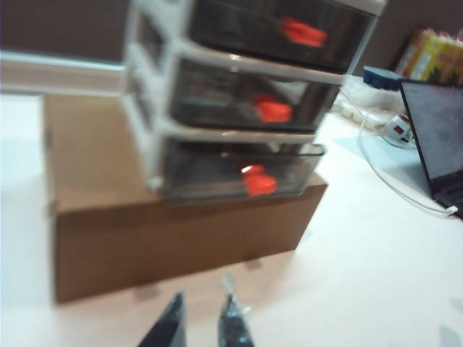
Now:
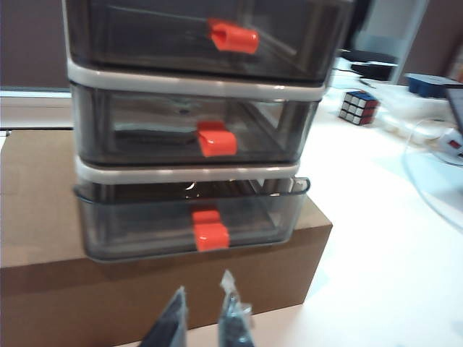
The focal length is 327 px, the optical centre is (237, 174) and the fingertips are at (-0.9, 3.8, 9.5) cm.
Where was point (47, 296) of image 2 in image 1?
[122, 234]
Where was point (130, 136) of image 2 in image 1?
[202, 104]
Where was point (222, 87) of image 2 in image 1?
[284, 69]
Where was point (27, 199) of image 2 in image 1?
[83, 154]
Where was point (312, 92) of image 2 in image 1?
[336, 77]
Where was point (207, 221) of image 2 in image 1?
[256, 173]
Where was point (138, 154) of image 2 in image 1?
[212, 118]
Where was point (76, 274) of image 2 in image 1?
[147, 216]
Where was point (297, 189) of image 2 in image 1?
[314, 153]
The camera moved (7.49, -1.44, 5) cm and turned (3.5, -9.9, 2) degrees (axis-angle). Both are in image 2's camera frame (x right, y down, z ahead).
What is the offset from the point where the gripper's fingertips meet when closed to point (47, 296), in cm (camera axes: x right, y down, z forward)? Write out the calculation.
Match in image 1: (122, 234)
Lens distortion: small
With the camera's turn undone = (122, 234) rotated by (-3.5, 9.9, -2) degrees = (184, 255)
Parallax in x = 184 − 47 = 137 px
Pixels from centre = 184 − 237 = -53 px
Depth = (focal length × move right − pixels from centre × move ahead) / parallax = (327 × 7.49 − (-53) × 5) / 137 = (2449.23 − (-265)) / 137 = 2714.23 / 137 = 19.8 cm
Right of the camera = (x − centre x) × depth / focal length = (47 − 237) × 19.8 / 327 = -11.5 cm
Down from the camera = (y − centre y) × depth / focal length = (296 − 174) × 19.8 / 327 = 7.4 cm
From the fingertips = (right, down, depth) − fingertips = (-11.5, 7.4, 19.8) − (-0.9, 3.8, 9.5) = (-10.6, 3.6, 10.3) cm
Would closing now pinch that exact spot? no
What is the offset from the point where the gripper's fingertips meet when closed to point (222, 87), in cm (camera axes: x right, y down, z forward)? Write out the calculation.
Match in image 1: (284, 69)
Lens distortion: small
With the camera's turn undone = (284, 69) rotated by (-3.5, 9.9, -2) degrees = (339, 84)
Parallax in x = 339 − 222 = 117 px
Pixels from centre = 339 − 237 = 102 px
Depth = (focal length × move right − pixels from centre × move ahead) / parallax = (327 × 7.49 − 102 × 5) / 117 = (2449.23 − 510) / 117 = 1939.23 / 117 = 16.6 cm
Right of the camera = (x − centre x) × depth / focal length = (222 − 237) × 16.6 / 327 = -0.8 cm
Down from the camera = (y − centre y) × depth / focal length = (87 − 174) × 16.6 / 327 = -4.4 cm
From the fingertips = (right, down, depth) − fingertips = (-0.8, -4.4, 16.6) − (-0.9, 3.8, 9.5) = (0.1, -8.2, 7.1) cm
Would closing now pinch that exact spot? no
